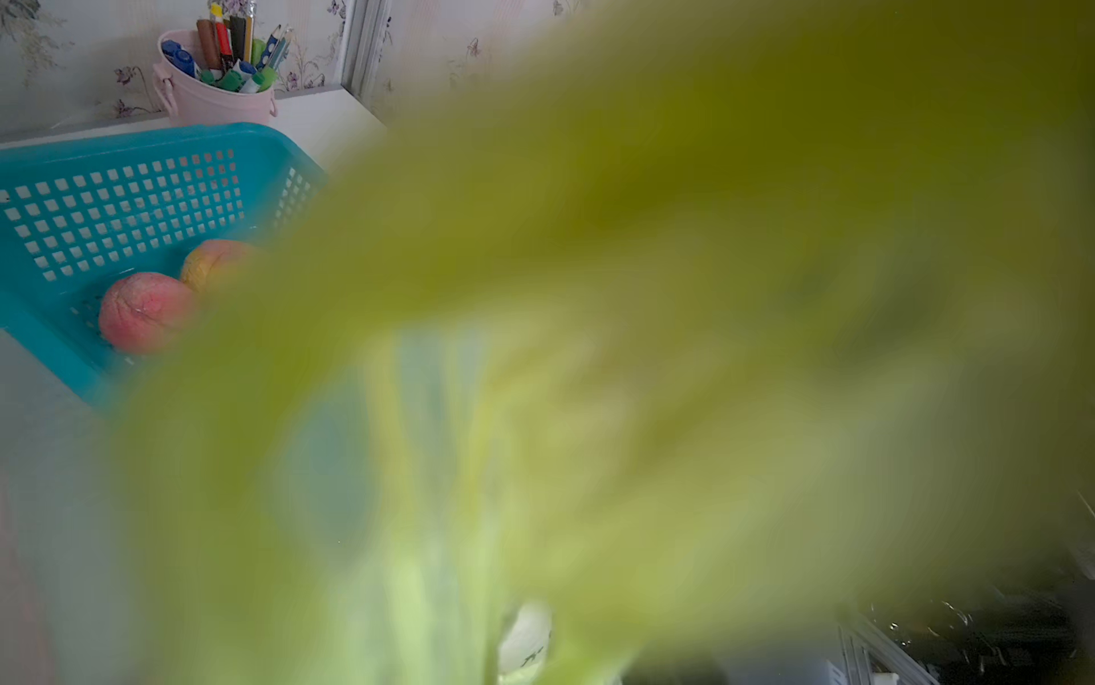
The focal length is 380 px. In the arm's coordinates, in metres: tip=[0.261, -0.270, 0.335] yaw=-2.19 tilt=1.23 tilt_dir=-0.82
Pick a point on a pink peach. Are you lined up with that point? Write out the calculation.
Pink peach: pixel (145, 311)
Where the gripper would land if lowered vertically: (340, 648)
Gap right in the picture ≈ -0.216 m
Gap up in the picture ≈ 0.188 m
Picture right, in the arm's axes = (cos(yaw), sin(yaw)) = (cos(-2.19), sin(-2.19)) = (-0.580, -0.814)
Picture up, in the arm's axes = (-sin(yaw), cos(yaw)) = (0.814, -0.580)
Move = gap right * picture right + gap up * picture up = -0.216 * (-0.580, -0.814) + 0.188 * (0.814, -0.580) = (0.278, 0.067) m
New position = tip + move = (0.261, -0.270) + (0.278, 0.067) = (0.539, -0.203) m
Length of the move = sqrt(0.278^2 + 0.067^2) = 0.286 m
Lined up (within 0.02 m)? 0.286 >= 0.02, so no
